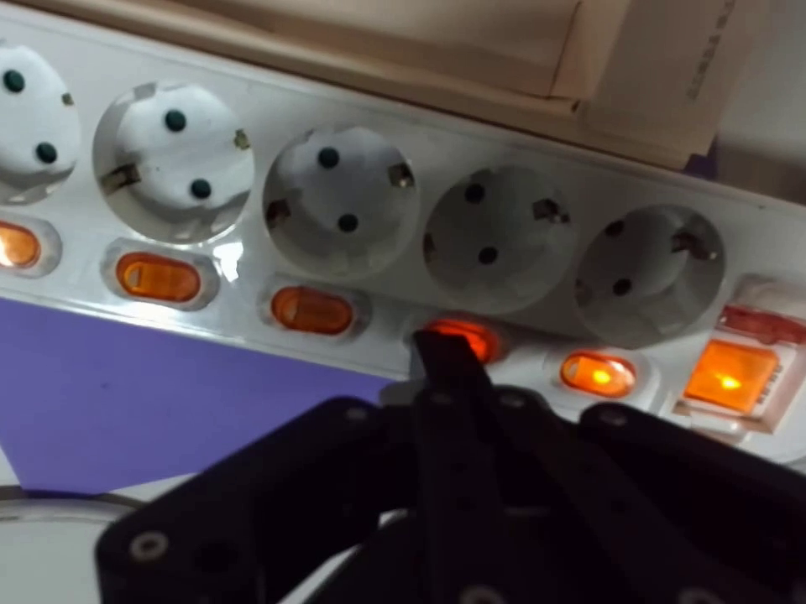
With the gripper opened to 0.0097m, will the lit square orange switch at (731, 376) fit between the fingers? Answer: Nope.
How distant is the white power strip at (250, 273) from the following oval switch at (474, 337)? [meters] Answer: distance from the following oval switch at (474, 337) to the white power strip is roughly 0.064m
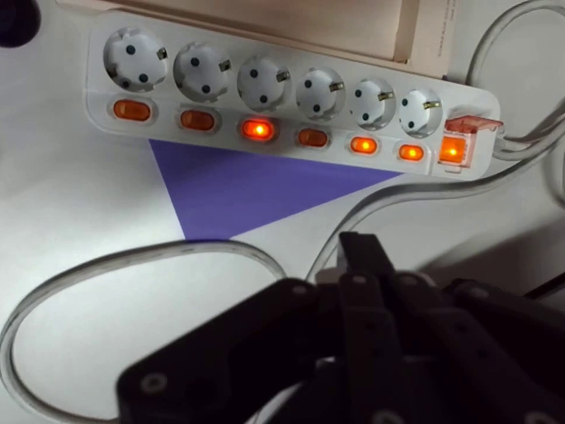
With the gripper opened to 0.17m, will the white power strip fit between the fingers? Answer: Yep.
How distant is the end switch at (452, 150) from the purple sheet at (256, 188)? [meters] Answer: distance from the purple sheet to the end switch is roughly 0.162m
